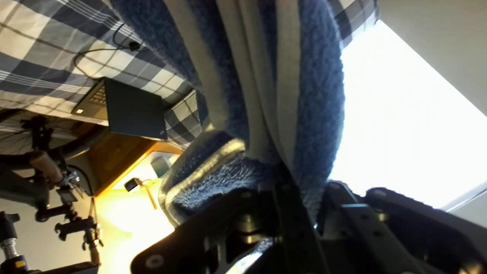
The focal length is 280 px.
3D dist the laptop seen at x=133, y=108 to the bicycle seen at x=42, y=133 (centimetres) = 42
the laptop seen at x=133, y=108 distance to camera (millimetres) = 1215
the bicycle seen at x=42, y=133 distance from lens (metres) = 1.23
